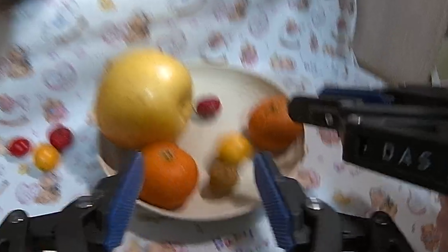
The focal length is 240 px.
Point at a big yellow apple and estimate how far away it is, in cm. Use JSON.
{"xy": [146, 89], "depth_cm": 17.4}
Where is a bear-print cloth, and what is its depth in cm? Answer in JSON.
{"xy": [20, 73], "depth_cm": 20.2}
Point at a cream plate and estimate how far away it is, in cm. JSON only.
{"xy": [238, 89], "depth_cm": 28.6}
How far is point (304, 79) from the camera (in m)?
0.352
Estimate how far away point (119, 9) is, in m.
0.224
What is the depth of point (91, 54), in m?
0.235
